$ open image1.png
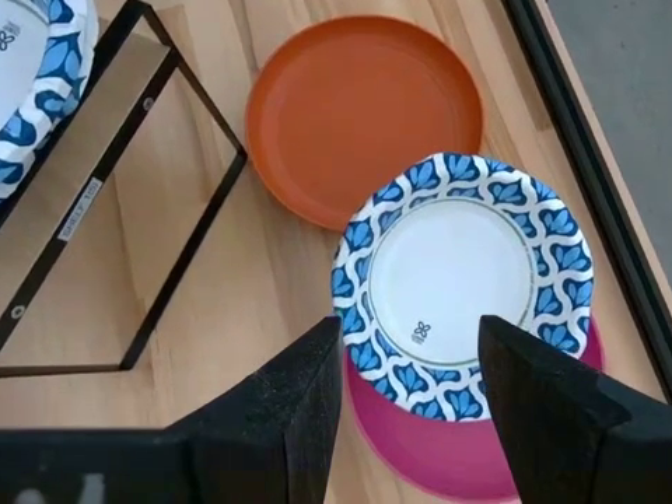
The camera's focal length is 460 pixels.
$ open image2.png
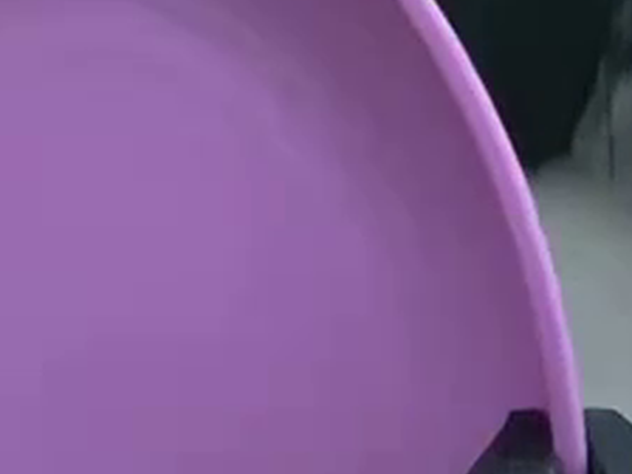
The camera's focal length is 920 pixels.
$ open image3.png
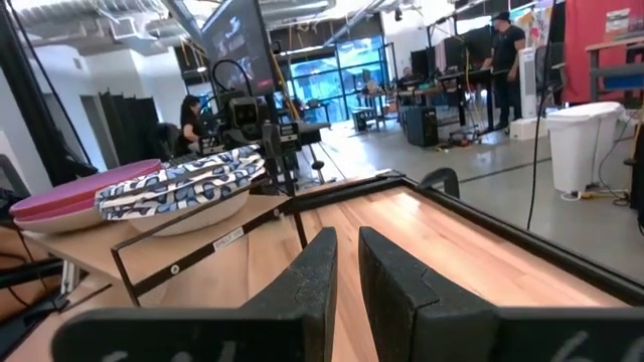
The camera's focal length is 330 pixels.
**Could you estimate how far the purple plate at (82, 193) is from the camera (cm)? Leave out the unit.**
40.5

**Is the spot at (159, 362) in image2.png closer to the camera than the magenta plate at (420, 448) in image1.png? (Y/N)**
Y

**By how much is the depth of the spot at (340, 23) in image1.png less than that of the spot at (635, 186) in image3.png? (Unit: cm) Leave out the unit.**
155.6

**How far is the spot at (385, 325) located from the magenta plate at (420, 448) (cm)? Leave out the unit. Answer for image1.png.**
9.5

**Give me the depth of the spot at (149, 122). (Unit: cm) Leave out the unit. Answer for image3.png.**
519.4

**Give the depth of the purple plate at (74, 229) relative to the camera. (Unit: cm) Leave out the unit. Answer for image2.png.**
15.8

